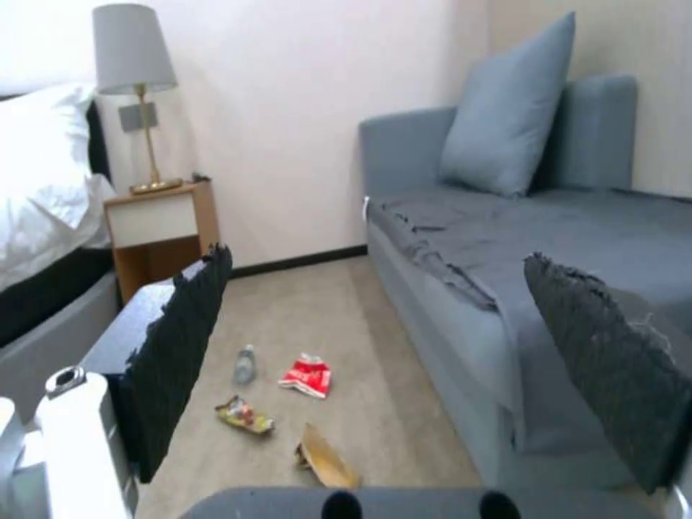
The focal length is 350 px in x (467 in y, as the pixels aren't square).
Out of the brown paper wrapper at <324, 458> and the red-white packet at <306, 374>, the one further from the camera is the red-white packet.
As for pixel <656, 236> and pixel <362, 200>, the farther away is pixel <362, 200>.
Judging by eye, pixel <124, 285> is 161 cm from the camera.
In this photo, of pixel <568, 140> and the yellow-red wrapper at <246, 416>, the more distant one is pixel <568, 140>.
Of pixel <596, 451> and pixel <290, 108>, the one in front from the camera's view is pixel <596, 451>.
